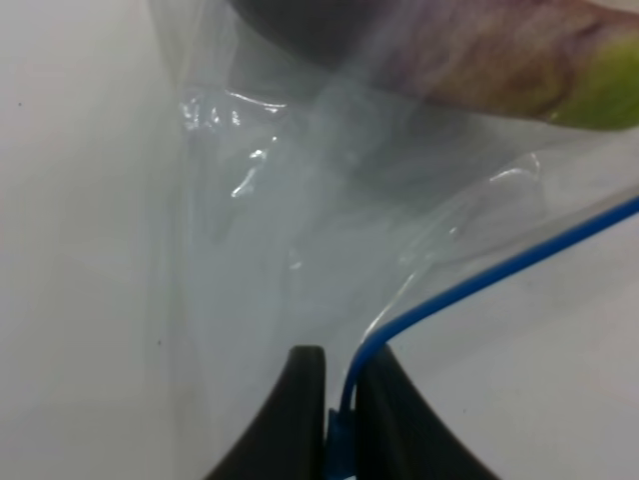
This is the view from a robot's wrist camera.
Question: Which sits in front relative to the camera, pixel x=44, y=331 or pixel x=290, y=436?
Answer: Pixel x=290, y=436

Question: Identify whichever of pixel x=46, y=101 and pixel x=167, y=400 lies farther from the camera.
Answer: Pixel x=46, y=101

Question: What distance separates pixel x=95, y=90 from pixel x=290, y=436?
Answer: 20.1 centimeters

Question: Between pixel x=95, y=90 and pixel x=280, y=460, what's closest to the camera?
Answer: Pixel x=280, y=460

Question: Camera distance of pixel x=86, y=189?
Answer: 23.8 centimeters

